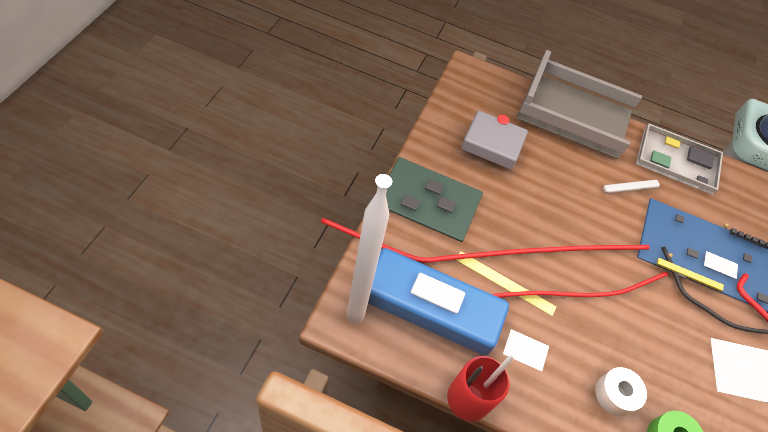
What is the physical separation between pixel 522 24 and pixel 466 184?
6.218 ft

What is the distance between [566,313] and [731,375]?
424 mm

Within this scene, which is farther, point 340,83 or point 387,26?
point 387,26

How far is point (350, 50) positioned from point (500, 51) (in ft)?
2.577

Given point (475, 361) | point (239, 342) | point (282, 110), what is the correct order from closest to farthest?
point (475, 361)
point (239, 342)
point (282, 110)

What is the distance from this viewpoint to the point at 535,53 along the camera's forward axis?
313.6 cm

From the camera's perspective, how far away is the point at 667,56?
325.5cm

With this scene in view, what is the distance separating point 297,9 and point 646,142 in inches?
76.89

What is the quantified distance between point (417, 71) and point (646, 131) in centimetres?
135.7

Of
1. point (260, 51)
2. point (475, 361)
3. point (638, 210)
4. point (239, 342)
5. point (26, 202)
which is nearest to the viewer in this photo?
point (475, 361)

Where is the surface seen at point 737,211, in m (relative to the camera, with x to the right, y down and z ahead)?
(1.043, -0.013, 1.763)

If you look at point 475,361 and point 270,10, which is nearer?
point 475,361

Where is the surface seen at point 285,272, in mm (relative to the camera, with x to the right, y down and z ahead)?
(-378, 217, 2293)

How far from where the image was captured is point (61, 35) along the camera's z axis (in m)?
2.717

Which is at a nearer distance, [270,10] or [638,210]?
[638,210]

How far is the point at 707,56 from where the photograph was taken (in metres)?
3.297

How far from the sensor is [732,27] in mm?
3465

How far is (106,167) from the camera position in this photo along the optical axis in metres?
2.444

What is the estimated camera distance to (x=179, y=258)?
226.9cm

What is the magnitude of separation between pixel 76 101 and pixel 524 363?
2216mm

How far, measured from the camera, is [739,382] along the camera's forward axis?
1469 millimetres

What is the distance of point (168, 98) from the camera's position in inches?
105.29

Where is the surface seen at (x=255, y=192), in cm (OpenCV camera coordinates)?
(-53.1, -9.7, 246.8)
